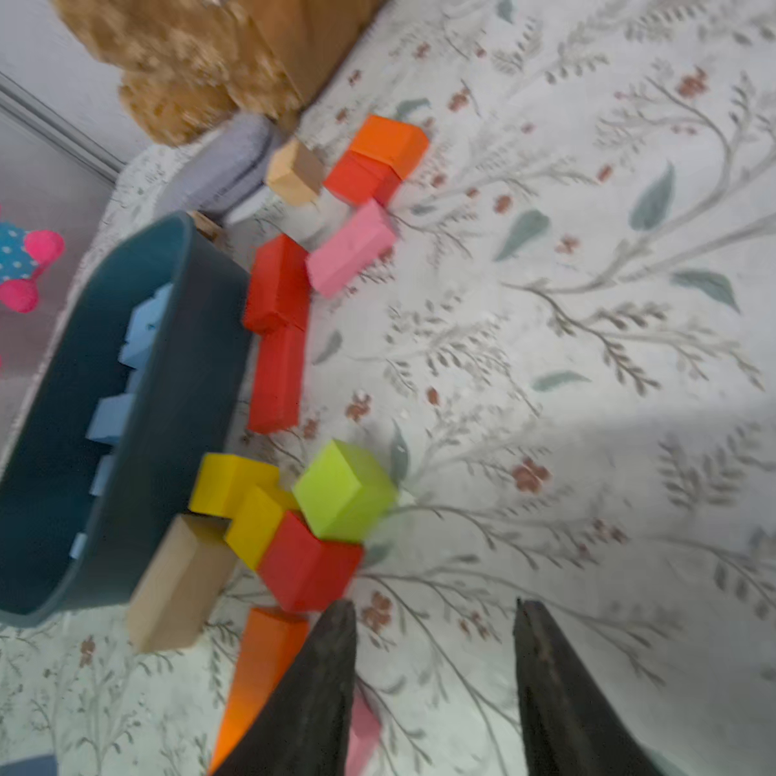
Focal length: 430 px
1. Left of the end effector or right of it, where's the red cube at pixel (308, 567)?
Left
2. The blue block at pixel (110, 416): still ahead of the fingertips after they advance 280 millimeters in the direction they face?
No
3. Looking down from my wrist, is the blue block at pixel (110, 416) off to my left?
Yes
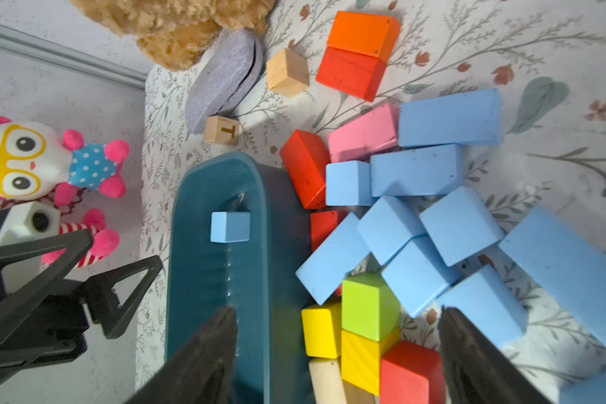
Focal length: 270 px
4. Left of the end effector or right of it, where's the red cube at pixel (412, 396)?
Right
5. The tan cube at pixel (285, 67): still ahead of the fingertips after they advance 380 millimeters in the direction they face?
No
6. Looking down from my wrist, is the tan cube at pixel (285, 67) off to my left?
Yes
